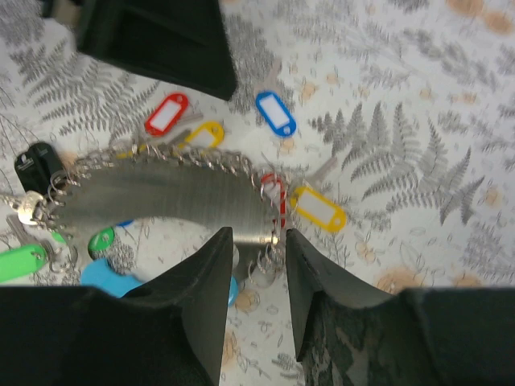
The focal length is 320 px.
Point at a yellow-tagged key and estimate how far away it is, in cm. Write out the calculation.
Location: (311, 204)
Opposite edges: (293, 193), (344, 226)
Size in the image = sqrt((344 - 293)^2 + (226 - 193)^2) = 61 px
True size: about 4.8 cm
Depth = focal length * true size / size in the image = 320 * 4.8 / 61 = 25.2 cm
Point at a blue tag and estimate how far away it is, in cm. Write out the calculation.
Location: (270, 106)
Opposite edges: (261, 92), (290, 135)
Size in the image = sqrt((290 - 261)^2 + (135 - 92)^2) = 52 px
True size: about 4.8 cm
Depth = focal length * true size / size in the image = 320 * 4.8 / 52 = 29.5 cm
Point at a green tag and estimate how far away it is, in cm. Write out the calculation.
Location: (24, 260)
Opposite edges: (17, 248), (25, 274)
Size in the image = sqrt((25 - 17)^2 + (274 - 248)^2) = 27 px
True size: about 2.1 cm
Depth = focal length * true size / size in the image = 320 * 2.1 / 27 = 24.9 cm
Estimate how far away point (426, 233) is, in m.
0.253
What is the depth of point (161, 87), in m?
0.286
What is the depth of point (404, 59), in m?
0.302
